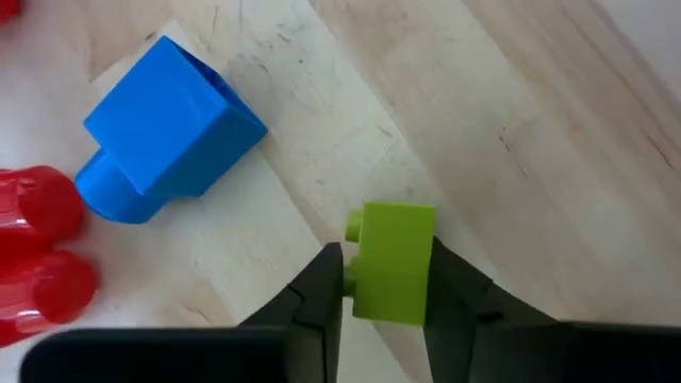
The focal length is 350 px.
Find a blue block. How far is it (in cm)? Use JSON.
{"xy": [168, 128], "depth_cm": 9.9}
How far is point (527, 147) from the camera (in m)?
0.116
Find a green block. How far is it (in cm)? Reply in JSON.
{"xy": [391, 262], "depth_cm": 9.0}
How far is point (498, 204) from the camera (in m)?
0.117
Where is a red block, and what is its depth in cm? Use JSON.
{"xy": [37, 255], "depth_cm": 11.9}
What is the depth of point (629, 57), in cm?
11.2
